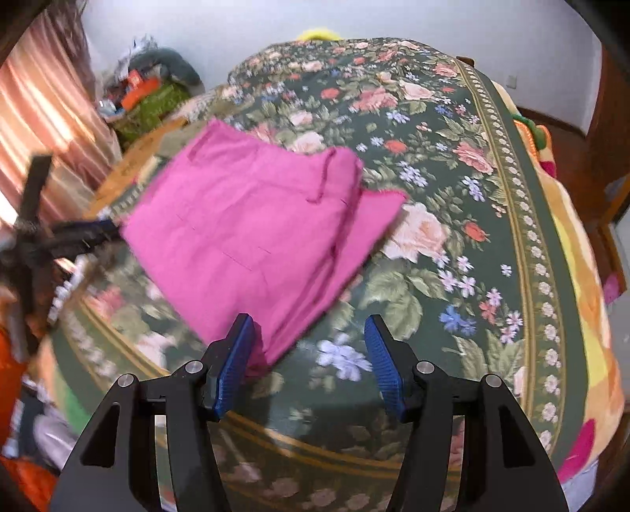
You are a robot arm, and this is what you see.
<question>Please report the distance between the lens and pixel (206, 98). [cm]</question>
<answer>Roughly 84.6 cm</answer>
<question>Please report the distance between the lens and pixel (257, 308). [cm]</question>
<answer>Roughly 12.1 cm</answer>
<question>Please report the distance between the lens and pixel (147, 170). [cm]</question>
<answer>Roughly 44.5 cm</answer>
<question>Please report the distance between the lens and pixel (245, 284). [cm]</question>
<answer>Roughly 12.8 cm</answer>
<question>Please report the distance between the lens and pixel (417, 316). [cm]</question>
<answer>Roughly 12.7 cm</answer>
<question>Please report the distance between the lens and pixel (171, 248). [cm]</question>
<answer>Roughly 15.8 cm</answer>
